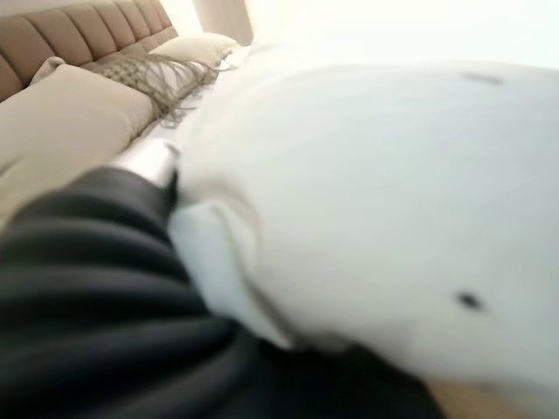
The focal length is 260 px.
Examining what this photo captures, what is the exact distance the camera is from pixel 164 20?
60.84 inches

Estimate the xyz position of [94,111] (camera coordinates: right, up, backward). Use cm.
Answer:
(-42.5, 26.7, -68.4)

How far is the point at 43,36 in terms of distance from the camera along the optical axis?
2.795 ft

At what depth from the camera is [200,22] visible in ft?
7.248

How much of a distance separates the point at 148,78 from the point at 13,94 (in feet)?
1.236

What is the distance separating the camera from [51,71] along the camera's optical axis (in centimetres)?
83.1

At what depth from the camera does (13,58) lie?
74.9 cm

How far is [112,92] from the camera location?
76.6cm

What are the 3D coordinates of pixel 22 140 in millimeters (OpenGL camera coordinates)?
(-495, 152, -546)

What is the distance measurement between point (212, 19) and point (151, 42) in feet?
3.752

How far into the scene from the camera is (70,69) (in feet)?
2.683

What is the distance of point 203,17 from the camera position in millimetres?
2203

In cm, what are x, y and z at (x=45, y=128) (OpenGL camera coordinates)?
(-47.8, 19.1, -58.9)

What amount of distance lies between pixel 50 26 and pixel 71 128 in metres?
0.586

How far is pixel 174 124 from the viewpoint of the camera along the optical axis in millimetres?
765

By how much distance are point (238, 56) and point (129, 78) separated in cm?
63.1

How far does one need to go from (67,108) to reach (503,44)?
877 mm
